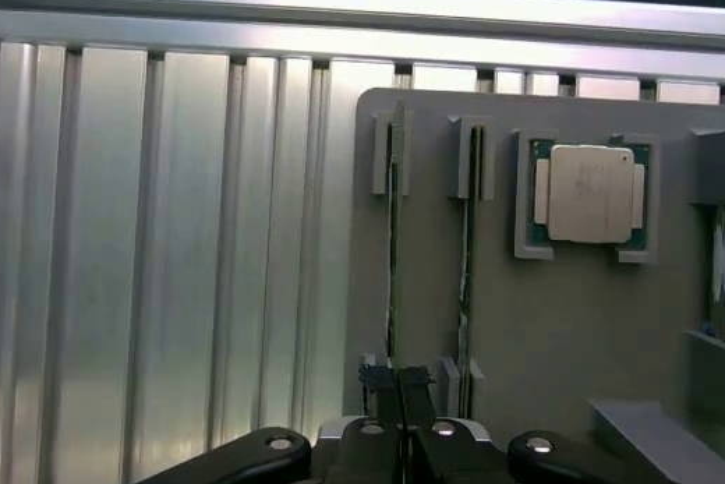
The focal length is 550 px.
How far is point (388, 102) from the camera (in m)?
0.257
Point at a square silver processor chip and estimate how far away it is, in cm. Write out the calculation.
Location: (587, 204)
Edge pixels: (535, 190), (634, 197)
Apparent span = √((634 - 535)² + (197 - 190)²) = 99 px
True span ≈ 4.4 cm
Distance = focal length · true span / apparent span = 550 · 4.4 / 99 = 24.4 cm
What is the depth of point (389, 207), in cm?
24.6
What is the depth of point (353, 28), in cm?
26.9
